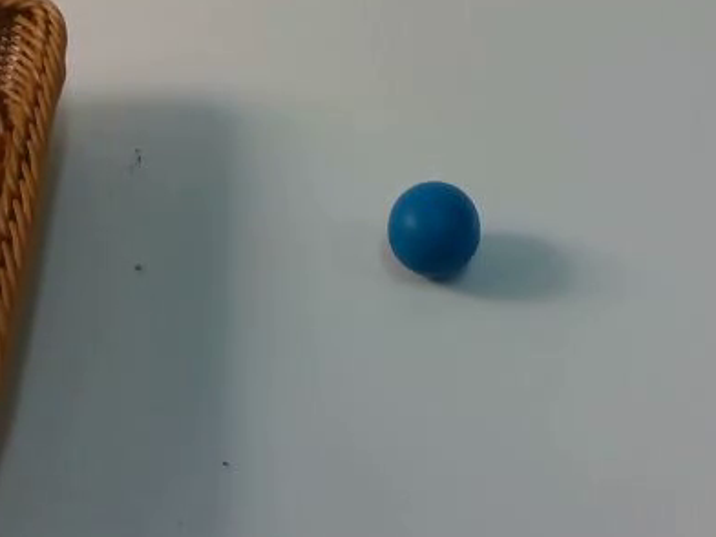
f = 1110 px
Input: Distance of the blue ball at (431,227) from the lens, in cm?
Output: 49.3 cm
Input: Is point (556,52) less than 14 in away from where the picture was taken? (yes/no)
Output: No
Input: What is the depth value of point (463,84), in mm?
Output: 624 mm
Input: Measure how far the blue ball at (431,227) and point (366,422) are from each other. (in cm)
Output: 9.3 cm
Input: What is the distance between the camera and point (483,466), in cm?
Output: 45.0 cm
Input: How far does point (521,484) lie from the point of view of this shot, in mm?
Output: 444 mm
